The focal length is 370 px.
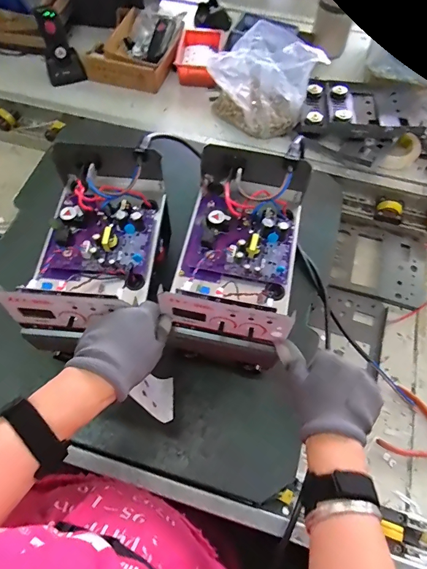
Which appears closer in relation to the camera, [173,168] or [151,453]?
[151,453]

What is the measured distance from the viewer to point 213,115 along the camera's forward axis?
81.1 centimetres

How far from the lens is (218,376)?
0.550 m

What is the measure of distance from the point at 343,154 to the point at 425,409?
1.629 feet

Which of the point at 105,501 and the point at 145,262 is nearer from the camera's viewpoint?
the point at 105,501

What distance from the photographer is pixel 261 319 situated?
397mm

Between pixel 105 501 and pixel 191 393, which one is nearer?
pixel 105 501

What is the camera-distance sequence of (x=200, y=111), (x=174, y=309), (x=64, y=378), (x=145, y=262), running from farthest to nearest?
(x=200, y=111) → (x=145, y=262) → (x=174, y=309) → (x=64, y=378)

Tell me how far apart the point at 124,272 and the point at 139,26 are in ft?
2.425

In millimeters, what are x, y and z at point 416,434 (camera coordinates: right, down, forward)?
(325, 240, 594)

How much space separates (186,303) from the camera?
15.85 inches

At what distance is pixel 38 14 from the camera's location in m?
0.782

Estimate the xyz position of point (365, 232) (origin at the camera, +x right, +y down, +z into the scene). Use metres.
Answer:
(0.311, -0.106, 0.758)

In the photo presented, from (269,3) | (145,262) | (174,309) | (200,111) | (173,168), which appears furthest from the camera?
(269,3)

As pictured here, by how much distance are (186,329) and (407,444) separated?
41.1 centimetres

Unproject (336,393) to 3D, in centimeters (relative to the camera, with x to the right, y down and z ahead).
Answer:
(12.4, 11.0, 37.2)

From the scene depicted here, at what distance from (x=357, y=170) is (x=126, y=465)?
0.669 metres

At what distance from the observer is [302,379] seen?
401mm

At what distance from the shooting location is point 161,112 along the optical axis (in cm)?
82.8

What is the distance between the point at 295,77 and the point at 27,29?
64.4 centimetres

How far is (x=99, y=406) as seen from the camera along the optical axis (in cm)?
33.7

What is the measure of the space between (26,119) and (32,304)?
65.1 cm

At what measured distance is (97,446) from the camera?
0.505 m
